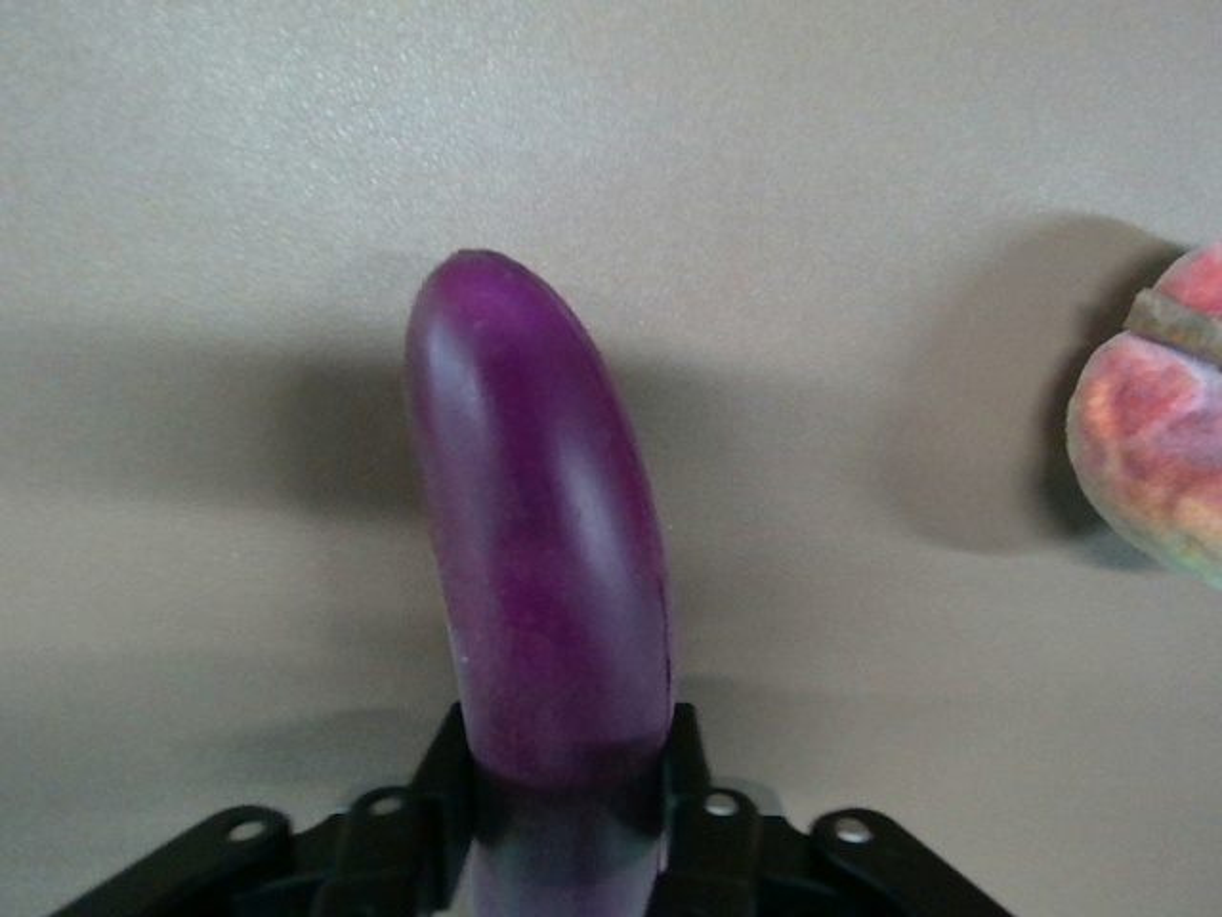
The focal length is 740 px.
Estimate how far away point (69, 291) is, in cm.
11.7
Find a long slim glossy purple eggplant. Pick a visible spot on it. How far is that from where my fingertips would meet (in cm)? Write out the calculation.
Where the fingertips would meet: at (570, 746), depth ≈ 16.4 cm
Long slim glossy purple eggplant: at (537, 486), depth ≈ 10.7 cm
Ahead = object depth - fingertip depth = 10.7 - 16.4 = -5.7 cm
Right of the fingertips ≈ -0.1 cm
Down from the fingertips ≈ -5.9 cm
Distance = sqrt(ahead^2 + right^2 + down^2) = sqrt((-5.7)^2 + (-0.1)^2 + (-5.9)^2) = 8.2 cm
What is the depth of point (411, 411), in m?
0.11
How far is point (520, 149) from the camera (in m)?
0.13
